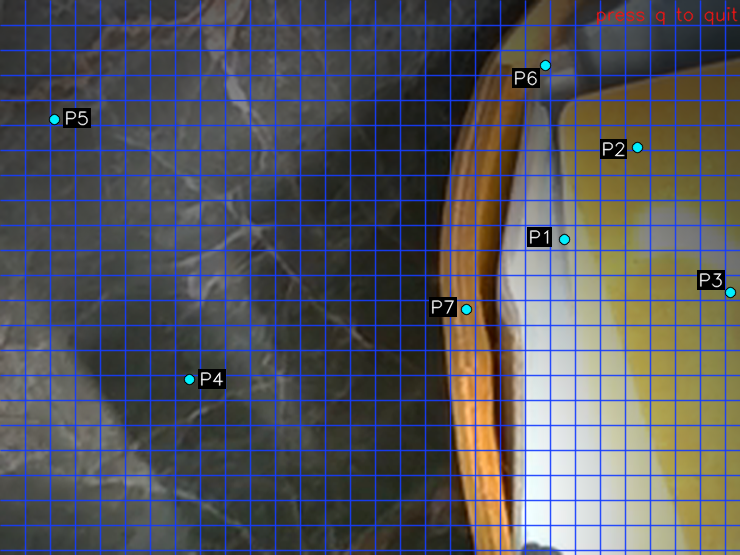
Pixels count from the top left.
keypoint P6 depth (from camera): 15.7cm.
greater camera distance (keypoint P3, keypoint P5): Keypoint P3.
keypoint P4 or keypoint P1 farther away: Keypoint P1.
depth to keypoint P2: 16.0cm.
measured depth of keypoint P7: 14.6cm.
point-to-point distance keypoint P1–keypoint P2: 1.6cm.
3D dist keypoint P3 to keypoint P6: 4.5cm.
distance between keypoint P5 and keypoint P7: 5.2cm.
